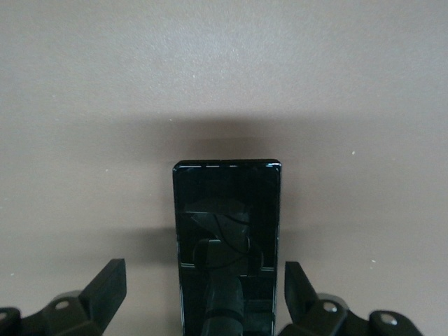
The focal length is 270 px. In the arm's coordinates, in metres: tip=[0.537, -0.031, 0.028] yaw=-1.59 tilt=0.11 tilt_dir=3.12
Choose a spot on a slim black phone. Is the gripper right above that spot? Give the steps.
Slim black phone: pixel (226, 199)
Going straight down, the gripper lands at: (209, 249)
Offset right in the image ≈ 0.012 m
Offset up in the image ≈ 0.036 m
Image right, in the arm's axes = (cos(yaw), sin(yaw)) = (cos(-1.59), sin(-1.59)) = (-0.019, -1.000)
Image up, in the arm's axes = (-sin(yaw), cos(yaw)) = (1.000, -0.019)
Move = offset right · image right + offset up · image up = 0.012 · (-0.019, -1.000) + 0.036 · (1.000, -0.019) = (0.036, -0.013) m
Target = tip + move = (0.537, -0.031) + (0.036, -0.013) = (0.573, -0.044) m
Distance to move = √(0.036² + (-0.013)²) = 0.038 m
Lined up (within 0.02 m)? 0.038 ≥ 0.02, so no
